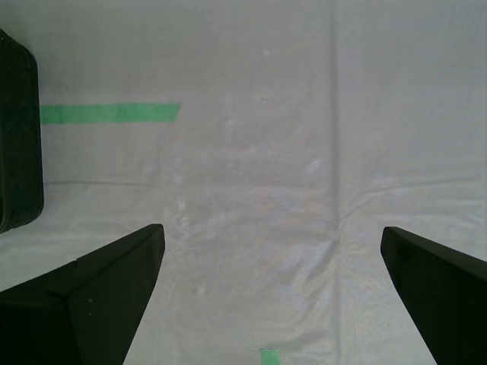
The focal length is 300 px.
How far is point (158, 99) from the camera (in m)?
0.304
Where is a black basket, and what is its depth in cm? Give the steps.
Pixel: (17, 138)
Edge pixels: (22, 46), (22, 225)
Apparent span = 225 − 46 = 179 px
Actual span ≈ 16.9 cm
Depth = focal length × actual span ÷ apparent span = 300 × 16.9 ÷ 179 = 28.3 cm
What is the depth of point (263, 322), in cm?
32.1
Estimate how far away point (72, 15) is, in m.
0.297
